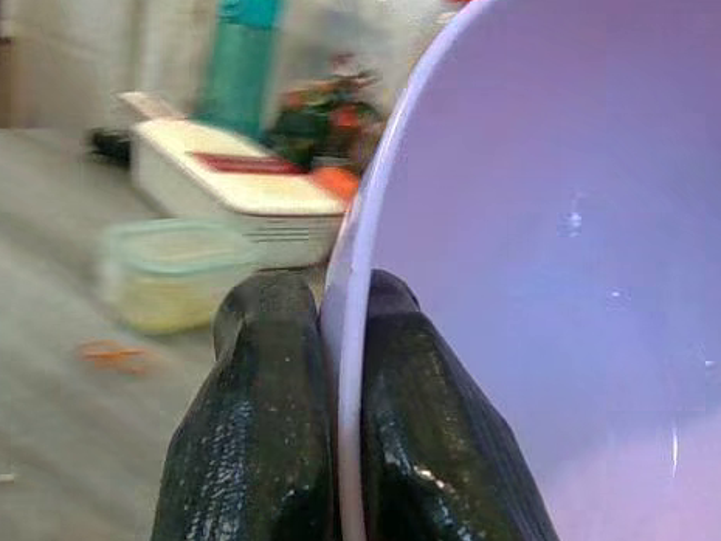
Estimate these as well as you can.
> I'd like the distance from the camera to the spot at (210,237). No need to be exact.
38 centimeters
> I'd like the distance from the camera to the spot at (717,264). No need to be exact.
15 centimeters
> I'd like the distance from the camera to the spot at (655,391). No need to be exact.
15 centimeters
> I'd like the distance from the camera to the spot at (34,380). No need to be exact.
28 centimeters
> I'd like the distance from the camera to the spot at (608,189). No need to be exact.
14 centimeters
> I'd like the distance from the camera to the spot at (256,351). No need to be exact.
7 centimeters
